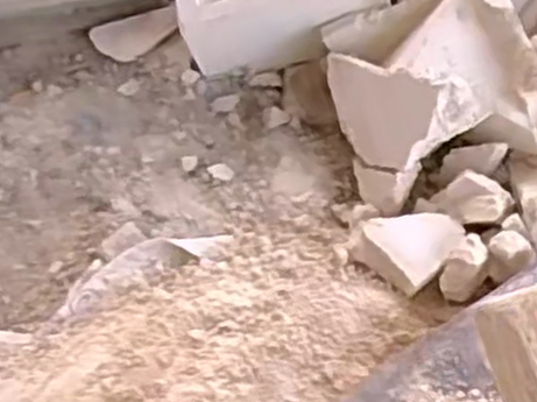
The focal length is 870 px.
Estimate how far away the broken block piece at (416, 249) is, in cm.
73.6
